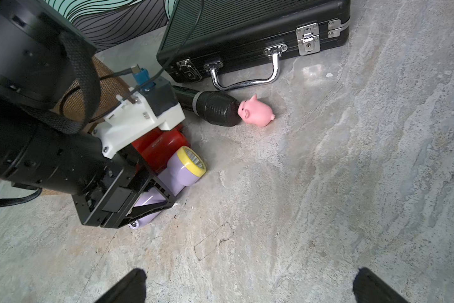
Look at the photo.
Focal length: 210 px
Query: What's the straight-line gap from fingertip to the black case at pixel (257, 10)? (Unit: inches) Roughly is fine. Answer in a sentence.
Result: The black case is located 13 inches from the end effector's fingertips.
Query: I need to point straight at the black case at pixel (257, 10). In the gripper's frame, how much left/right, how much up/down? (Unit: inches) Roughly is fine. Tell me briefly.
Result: Shift 1 inch right and 5 inches up.
